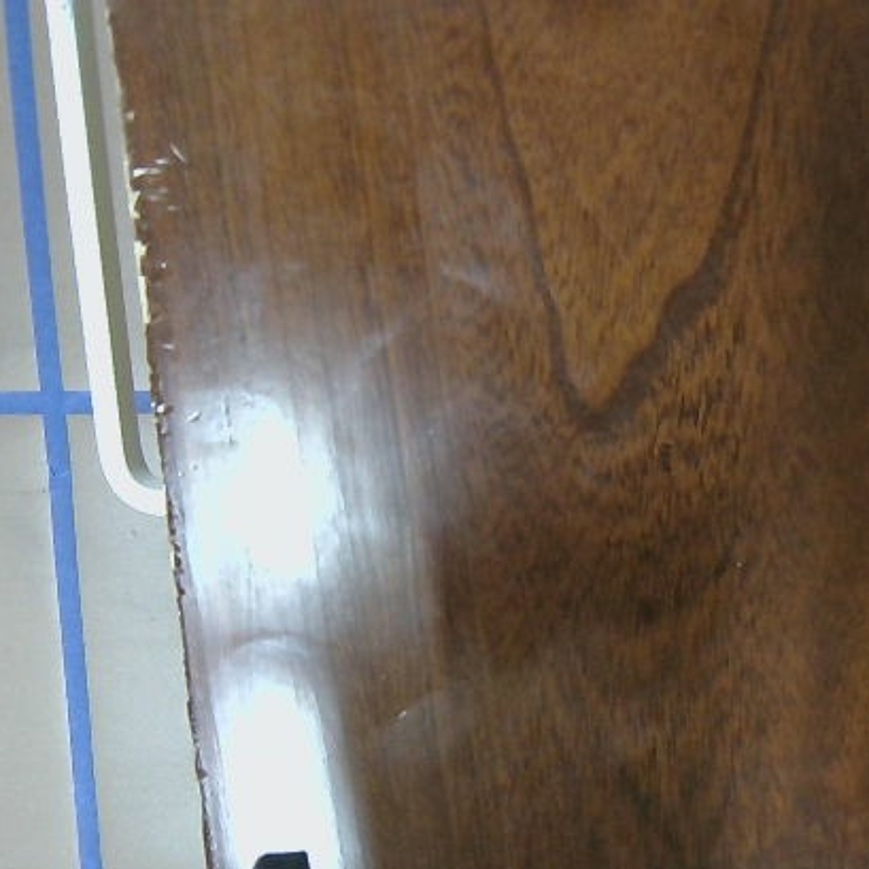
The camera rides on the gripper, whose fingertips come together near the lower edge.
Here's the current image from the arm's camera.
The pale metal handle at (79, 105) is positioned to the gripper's left.
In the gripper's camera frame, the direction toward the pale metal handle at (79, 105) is up.
